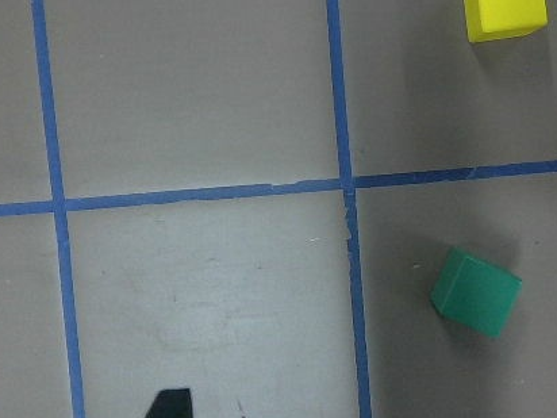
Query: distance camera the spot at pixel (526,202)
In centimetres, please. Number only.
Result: 50.7
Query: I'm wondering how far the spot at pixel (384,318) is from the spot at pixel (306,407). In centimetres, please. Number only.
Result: 10.1
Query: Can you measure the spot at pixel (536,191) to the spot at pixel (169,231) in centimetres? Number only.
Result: 30.6
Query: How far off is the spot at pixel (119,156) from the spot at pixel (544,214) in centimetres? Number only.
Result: 35.5
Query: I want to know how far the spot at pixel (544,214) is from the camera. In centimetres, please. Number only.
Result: 50.7
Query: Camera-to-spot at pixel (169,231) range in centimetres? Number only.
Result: 53.1
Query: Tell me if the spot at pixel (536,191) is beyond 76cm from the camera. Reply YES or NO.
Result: NO.
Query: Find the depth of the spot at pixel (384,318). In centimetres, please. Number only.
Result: 52.6
